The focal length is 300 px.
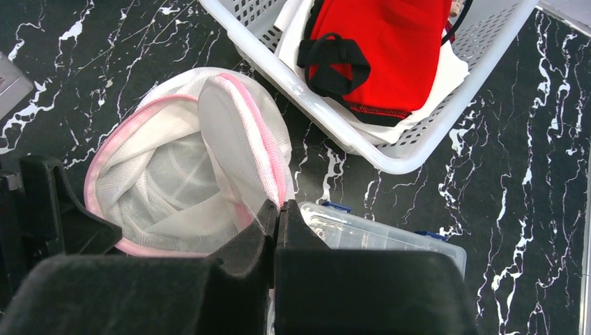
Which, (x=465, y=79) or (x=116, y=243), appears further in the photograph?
(x=465, y=79)

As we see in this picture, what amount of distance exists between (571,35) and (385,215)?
0.48m

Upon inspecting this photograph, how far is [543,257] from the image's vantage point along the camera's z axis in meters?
0.41

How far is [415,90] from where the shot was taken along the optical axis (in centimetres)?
28.2

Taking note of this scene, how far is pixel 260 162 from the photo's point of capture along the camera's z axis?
0.452 feet

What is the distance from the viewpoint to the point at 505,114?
446 mm

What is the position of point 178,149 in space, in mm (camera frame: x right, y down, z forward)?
(-124, -23, 318)

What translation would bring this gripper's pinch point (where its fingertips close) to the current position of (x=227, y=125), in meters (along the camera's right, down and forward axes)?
(-0.028, -0.042, 0.011)

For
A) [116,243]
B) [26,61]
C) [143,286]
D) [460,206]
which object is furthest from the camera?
[460,206]

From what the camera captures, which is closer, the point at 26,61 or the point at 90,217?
the point at 90,217

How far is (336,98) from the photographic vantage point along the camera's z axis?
0.863ft

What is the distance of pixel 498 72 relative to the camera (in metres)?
0.46

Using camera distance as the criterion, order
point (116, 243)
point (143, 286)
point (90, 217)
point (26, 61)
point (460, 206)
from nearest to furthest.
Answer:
point (143, 286), point (90, 217), point (116, 243), point (26, 61), point (460, 206)

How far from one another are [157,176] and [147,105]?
0.245 ft

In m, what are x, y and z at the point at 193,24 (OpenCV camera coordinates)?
(-0.121, -0.173, 0.355)

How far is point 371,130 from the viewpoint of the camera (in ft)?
0.99

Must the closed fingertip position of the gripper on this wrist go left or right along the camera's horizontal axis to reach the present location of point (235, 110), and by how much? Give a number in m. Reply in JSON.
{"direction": "left", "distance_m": 0.022}

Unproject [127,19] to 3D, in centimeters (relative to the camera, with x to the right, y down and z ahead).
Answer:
(-19.0, -17.0, 33.7)

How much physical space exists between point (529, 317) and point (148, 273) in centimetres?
51.6

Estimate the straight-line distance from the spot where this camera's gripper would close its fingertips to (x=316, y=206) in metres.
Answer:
0.16

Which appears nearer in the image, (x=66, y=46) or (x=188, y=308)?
(x=188, y=308)

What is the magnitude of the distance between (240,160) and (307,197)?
20.2cm

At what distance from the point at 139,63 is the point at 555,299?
607 mm

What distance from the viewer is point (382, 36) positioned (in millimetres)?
271

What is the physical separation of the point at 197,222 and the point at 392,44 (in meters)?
0.25

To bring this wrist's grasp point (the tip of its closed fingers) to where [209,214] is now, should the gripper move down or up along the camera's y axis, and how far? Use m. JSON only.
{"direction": "down", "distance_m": 0.027}

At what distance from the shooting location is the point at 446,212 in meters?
0.39
